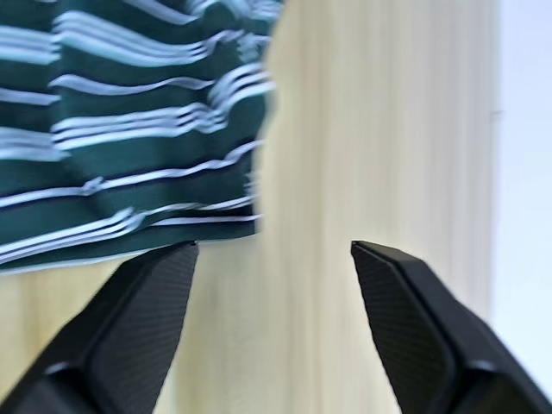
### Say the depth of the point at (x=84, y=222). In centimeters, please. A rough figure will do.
roughly 12 centimeters

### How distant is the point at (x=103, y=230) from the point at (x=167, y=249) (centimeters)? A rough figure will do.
roughly 6 centimeters

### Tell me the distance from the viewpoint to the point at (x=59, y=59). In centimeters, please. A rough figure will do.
roughly 11 centimeters

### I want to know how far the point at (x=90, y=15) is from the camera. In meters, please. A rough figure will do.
roughly 0.12 meters

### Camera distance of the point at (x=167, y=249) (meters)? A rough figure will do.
roughly 0.08 meters

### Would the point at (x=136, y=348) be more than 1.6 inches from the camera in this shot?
yep

